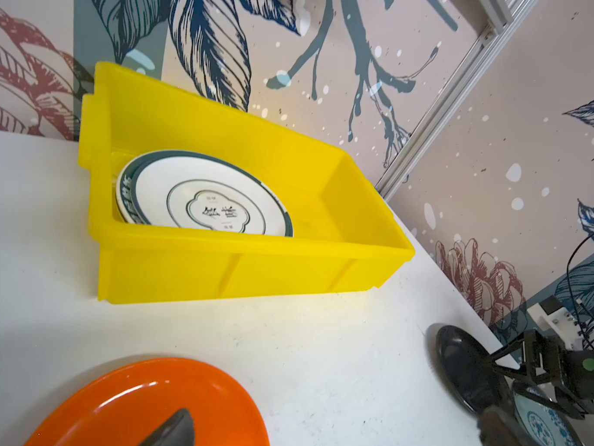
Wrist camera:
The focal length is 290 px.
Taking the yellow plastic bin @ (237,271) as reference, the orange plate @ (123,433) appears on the left side in the photo.
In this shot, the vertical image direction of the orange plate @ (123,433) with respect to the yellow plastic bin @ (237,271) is down.
